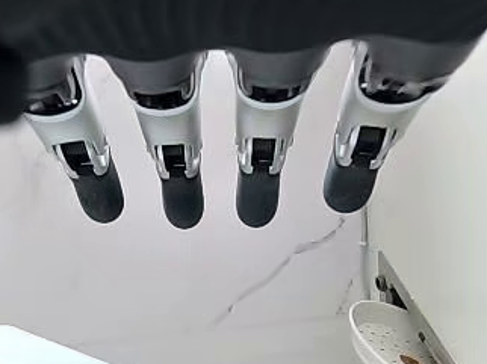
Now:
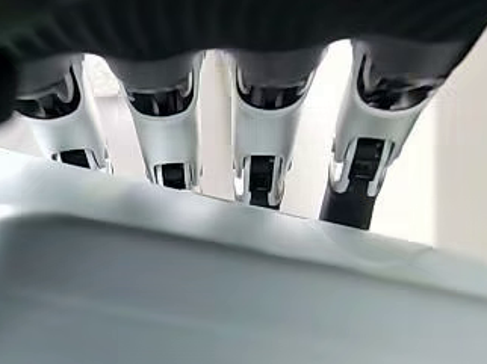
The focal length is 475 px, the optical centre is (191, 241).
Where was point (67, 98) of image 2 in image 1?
on the gripper
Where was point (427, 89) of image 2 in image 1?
on the gripper
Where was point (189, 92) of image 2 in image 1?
on the gripper
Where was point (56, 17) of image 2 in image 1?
on the gripper
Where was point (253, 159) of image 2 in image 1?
on the gripper
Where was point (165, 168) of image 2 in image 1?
on the gripper
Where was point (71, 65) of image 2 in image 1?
on the gripper
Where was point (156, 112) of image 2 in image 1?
on the gripper
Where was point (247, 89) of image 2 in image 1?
on the gripper
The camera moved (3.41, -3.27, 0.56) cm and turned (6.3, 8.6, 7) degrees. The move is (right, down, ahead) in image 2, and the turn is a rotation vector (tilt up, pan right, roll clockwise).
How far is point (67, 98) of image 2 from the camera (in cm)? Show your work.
Same point in image 1: it moves with the camera, so can't triangulate
Depth ≈ 11.1 cm
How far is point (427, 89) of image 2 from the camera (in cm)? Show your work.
Same point in image 1: it moves with the camera, so can't triangulate
Depth ≈ 9.5 cm
